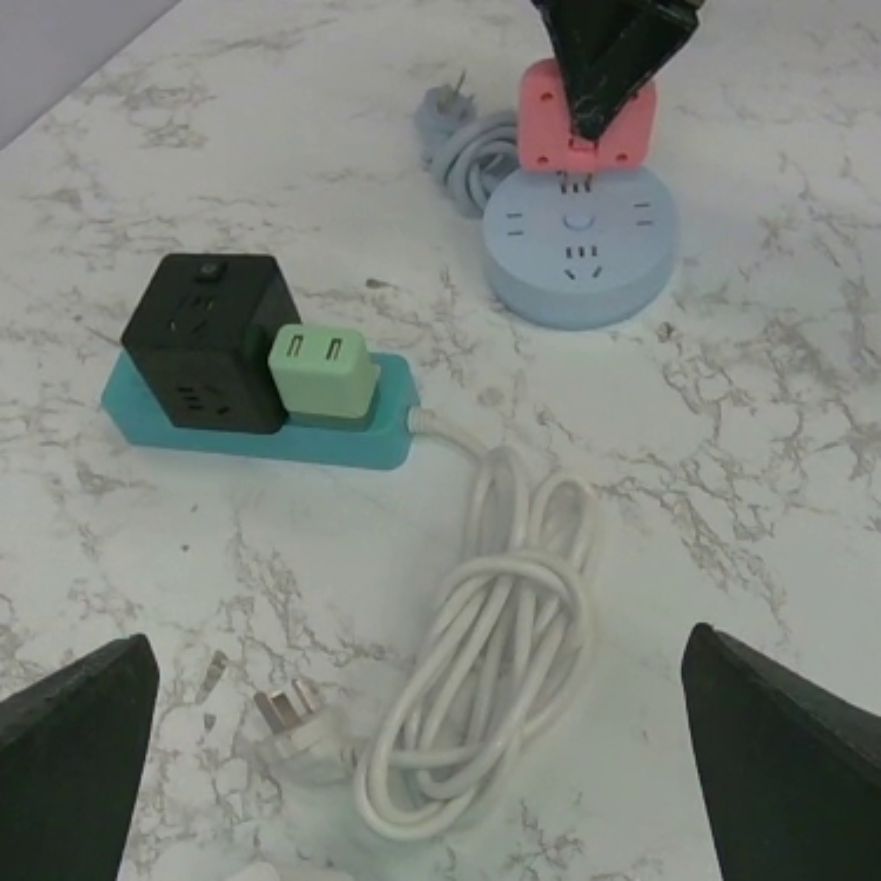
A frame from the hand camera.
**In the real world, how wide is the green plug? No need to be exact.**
about 5cm

